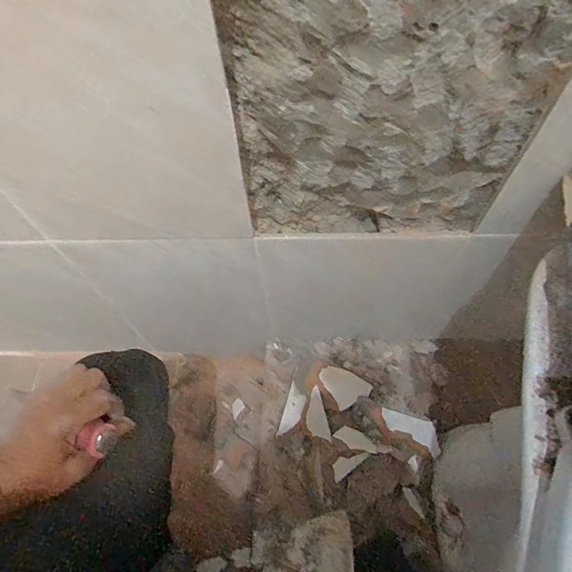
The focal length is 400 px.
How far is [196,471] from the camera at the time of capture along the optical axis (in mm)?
740

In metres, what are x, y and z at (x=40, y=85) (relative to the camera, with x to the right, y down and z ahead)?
(-0.196, -0.160, 0.319)

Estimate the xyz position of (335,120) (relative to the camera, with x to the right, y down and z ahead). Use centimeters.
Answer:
(4.3, -14.4, 34.8)

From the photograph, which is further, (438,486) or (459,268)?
(459,268)

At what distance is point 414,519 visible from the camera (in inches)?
24.35

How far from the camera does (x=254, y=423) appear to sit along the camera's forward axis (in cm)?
75.2

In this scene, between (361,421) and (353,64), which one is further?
(361,421)

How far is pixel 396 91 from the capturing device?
0.318m

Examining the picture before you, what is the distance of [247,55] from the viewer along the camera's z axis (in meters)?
0.317

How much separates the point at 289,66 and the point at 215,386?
0.638m

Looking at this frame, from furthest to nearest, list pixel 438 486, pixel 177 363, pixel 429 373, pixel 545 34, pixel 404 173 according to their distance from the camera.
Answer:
pixel 177 363 → pixel 429 373 → pixel 438 486 → pixel 404 173 → pixel 545 34

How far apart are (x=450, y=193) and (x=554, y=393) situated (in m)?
0.213

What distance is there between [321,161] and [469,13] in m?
0.165

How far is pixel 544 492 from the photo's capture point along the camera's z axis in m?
0.289

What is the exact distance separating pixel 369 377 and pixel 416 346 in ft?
0.345

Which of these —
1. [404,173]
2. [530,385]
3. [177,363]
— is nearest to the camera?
[530,385]

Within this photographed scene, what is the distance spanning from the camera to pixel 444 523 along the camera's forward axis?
59.9 cm

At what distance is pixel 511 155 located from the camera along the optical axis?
371mm

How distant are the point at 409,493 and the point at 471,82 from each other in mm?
585

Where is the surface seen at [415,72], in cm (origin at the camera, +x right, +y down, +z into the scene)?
(9.8, -16.2, 30.4)

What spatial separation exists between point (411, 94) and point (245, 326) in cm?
59.5

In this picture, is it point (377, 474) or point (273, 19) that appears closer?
point (273, 19)

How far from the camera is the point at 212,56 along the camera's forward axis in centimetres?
28.9
